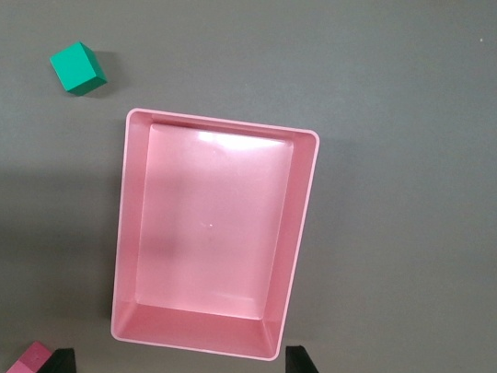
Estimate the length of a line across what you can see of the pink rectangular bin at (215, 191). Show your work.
Actual size ~ 24.4 cm
Opposite edges: (120, 223), (298, 246)
Size in the image = sqrt((298 - 120)**2 + (246 - 223)**2) = 179 px
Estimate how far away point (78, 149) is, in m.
0.56
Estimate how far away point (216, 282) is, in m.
0.59
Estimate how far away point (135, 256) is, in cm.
57.1
